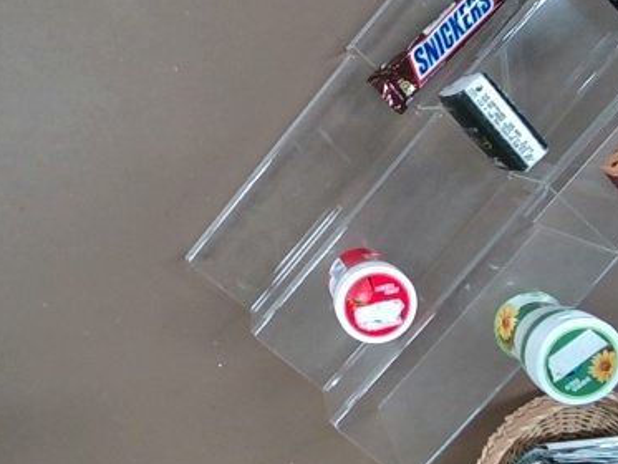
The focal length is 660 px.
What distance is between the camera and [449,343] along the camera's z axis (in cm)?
52.6

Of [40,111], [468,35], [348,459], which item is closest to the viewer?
[468,35]

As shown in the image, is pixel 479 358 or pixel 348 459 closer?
pixel 479 358

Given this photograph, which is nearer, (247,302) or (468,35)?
(468,35)

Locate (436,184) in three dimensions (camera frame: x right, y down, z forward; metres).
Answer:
(0.114, -0.042, 0.595)

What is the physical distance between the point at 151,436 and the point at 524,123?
0.433m

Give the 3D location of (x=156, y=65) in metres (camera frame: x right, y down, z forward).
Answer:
(-0.131, -0.143, 0.567)

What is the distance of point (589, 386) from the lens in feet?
1.253

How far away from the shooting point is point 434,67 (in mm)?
509

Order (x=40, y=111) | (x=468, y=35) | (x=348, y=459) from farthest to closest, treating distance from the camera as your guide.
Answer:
1. (x=348, y=459)
2. (x=40, y=111)
3. (x=468, y=35)

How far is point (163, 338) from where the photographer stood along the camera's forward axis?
0.602m

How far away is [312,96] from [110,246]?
0.224m

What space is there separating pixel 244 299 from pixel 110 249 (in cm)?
12.9

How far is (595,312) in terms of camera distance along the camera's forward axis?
0.619 meters

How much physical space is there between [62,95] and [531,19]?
0.403m

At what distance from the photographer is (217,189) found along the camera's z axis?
1.925ft

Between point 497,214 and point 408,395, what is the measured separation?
0.179 meters

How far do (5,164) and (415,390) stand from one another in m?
0.402

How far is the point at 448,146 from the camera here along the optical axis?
588 millimetres

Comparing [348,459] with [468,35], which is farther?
[348,459]

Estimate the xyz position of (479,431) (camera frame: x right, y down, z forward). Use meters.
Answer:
(0.167, 0.196, 0.642)

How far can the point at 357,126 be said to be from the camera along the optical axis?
584mm

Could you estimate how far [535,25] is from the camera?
572 millimetres
